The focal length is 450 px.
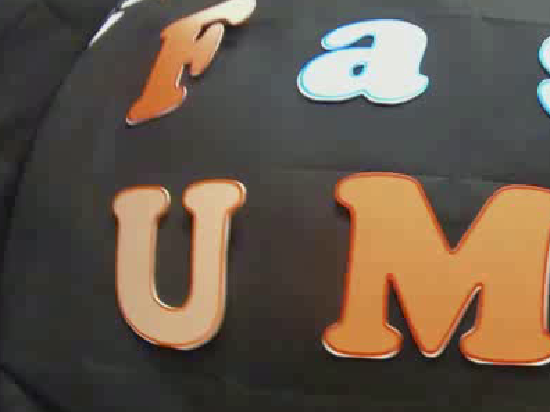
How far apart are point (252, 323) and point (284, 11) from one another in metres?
0.606

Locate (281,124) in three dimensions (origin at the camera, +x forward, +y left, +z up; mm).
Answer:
(675, 0, 139)

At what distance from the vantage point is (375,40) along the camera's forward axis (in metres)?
0.668

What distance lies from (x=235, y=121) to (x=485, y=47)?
1.324 ft

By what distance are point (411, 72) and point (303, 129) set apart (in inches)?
7.20

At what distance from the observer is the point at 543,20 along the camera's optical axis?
0.591 meters

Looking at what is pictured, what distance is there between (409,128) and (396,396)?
0.424m

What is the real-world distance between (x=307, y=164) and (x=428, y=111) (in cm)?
19.0

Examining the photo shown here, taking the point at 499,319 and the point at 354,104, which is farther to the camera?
the point at 354,104

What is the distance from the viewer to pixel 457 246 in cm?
53.9

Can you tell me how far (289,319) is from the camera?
1.938ft

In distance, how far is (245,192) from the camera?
666 mm

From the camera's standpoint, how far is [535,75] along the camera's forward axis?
0.566 m

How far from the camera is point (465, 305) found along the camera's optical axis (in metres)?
0.512

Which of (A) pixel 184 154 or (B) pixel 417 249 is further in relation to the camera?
(A) pixel 184 154

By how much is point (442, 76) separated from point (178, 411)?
0.699 meters

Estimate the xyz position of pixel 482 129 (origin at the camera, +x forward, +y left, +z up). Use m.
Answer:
(0.569, -0.278, 0.132)

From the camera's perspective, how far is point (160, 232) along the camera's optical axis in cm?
71.3

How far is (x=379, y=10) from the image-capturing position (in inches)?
27.35

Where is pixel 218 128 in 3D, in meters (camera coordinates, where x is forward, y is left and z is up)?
(0.718, 0.103, 0.142)
